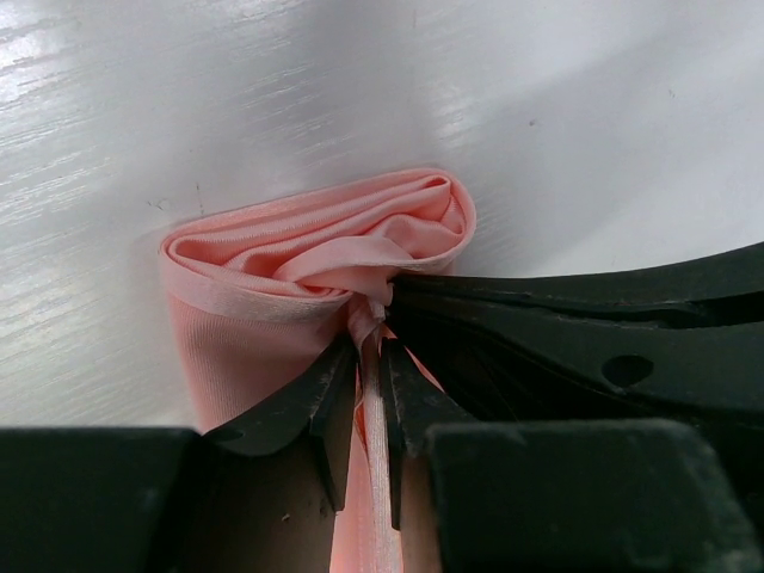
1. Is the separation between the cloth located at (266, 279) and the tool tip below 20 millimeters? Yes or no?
no
